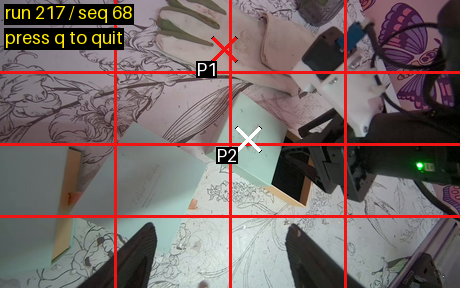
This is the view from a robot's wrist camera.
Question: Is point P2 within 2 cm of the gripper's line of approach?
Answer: no

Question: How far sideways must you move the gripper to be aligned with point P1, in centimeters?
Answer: right: 0.4 cm

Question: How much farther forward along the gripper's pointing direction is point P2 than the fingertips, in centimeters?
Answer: 13.2 cm

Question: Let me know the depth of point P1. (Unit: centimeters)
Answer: 26.4 cm

